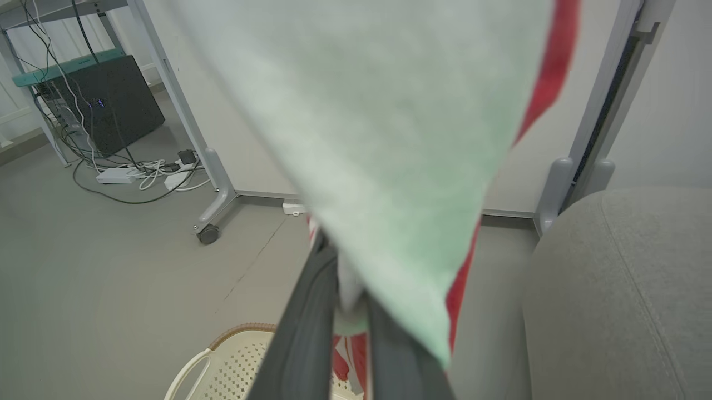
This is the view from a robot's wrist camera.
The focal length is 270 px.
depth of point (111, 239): 36.6 inches
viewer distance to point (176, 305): 27.1 inches
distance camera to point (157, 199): 43.3 inches
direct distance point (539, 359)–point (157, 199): 51.4 inches
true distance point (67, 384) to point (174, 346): 9.6 inches
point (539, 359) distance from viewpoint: 13.9 inches
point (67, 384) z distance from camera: 21.7 inches
